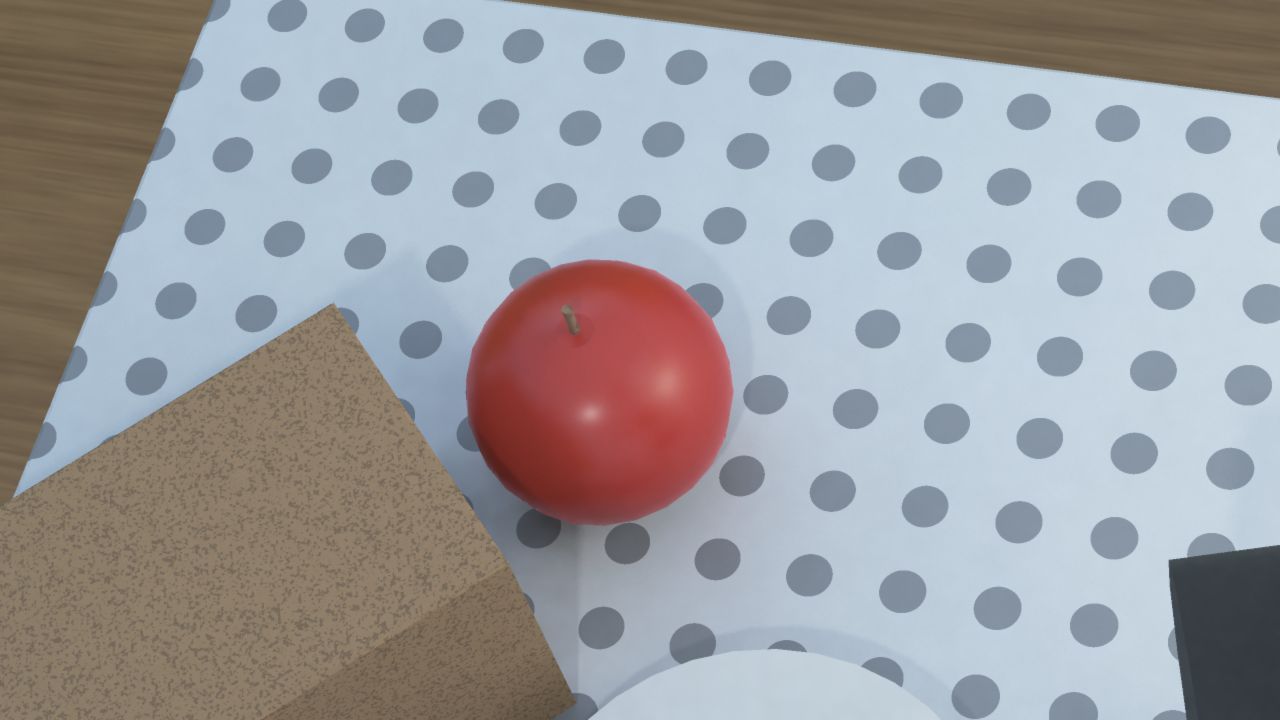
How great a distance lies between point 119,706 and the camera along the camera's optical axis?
0.734m

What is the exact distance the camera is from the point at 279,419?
765 millimetres

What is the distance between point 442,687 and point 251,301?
0.162 m

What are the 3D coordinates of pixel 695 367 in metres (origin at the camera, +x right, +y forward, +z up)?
(0.013, 0.788, -0.002)

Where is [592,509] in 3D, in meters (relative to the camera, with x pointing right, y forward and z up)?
(-0.012, 0.793, -0.036)

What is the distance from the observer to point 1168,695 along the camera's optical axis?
2.544 feet

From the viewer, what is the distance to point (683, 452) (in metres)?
0.788

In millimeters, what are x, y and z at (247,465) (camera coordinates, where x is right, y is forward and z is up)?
(-91, 760, -25)

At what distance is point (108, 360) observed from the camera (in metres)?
0.878

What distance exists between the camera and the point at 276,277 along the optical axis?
0.882 metres

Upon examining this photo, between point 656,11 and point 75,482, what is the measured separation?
1.181 meters

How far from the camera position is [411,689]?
75.3 cm

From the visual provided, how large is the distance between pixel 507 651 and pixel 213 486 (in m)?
0.079

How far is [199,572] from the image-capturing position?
0.748 m

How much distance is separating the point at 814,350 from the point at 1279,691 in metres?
0.275

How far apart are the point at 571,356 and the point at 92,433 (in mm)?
157

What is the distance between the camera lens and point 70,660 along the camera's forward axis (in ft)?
2.436

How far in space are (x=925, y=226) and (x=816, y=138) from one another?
4.2 centimetres
